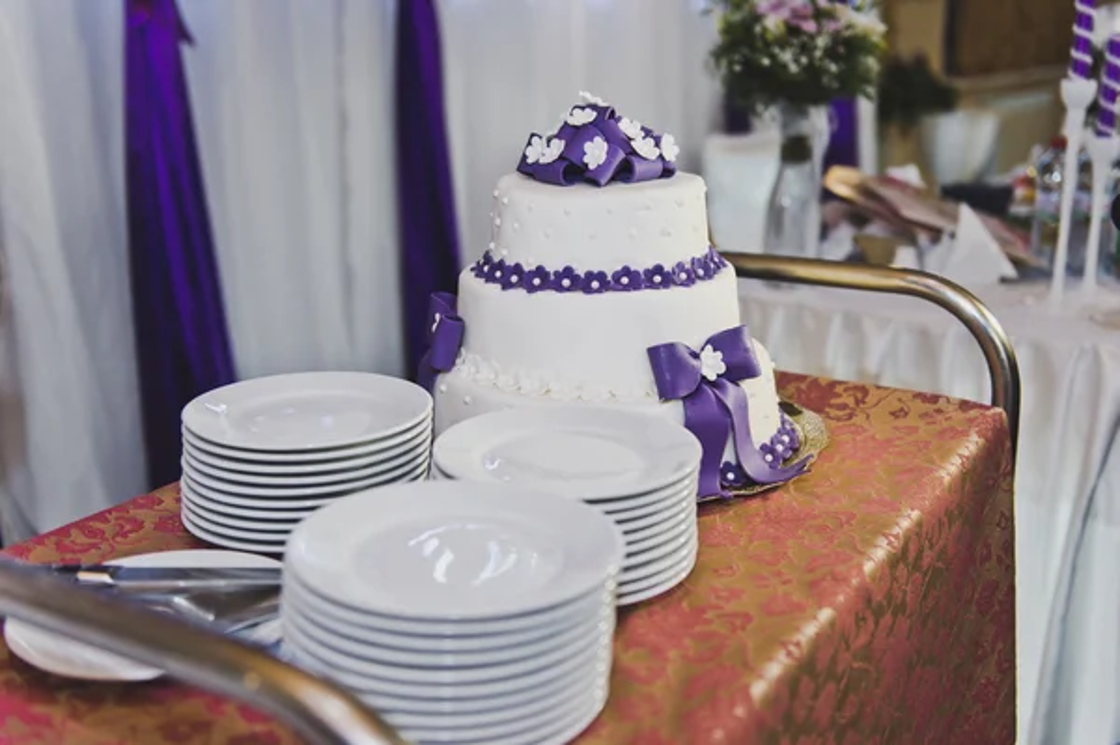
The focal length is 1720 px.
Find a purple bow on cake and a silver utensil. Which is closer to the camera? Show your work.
Purple bow on cake: pixel (717, 404), depth ≈ 151.3 cm
Silver utensil: pixel (168, 577), depth ≈ 124.8 cm
Comparison: 124.8 < 151.3
Closer: silver utensil
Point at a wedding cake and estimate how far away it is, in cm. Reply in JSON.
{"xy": [609, 303], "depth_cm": 151.7}
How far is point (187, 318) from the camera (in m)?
2.243
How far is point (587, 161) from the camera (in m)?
1.564
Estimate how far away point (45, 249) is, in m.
2.101
